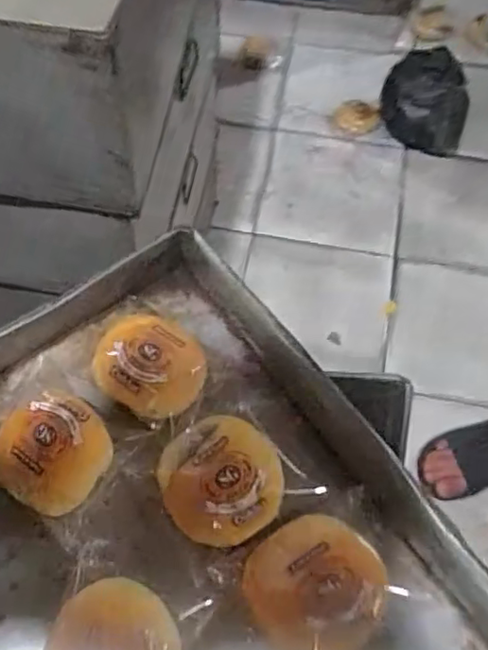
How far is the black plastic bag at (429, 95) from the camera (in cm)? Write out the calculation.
Endpoints: (437, 46), (436, 156)
True size ≈ 24.0 cm
Size in the image = √((437 - 436)² + (156 - 46)²) = 110 px
Focal length ≈ 610 px
Distance from the camera = focal length × true size / size in the image = 610 × 24.0 / 110 = 133.1 cm
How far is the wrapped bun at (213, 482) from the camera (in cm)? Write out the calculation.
Endpoints: (220, 415), (220, 548)
True size ≈ 10.2 cm
Size in the image = 548 - 415 = 133 px
Distance from the camera = focal length × true size / size in the image = 610 × 10.2 / 133 = 46.8 cm
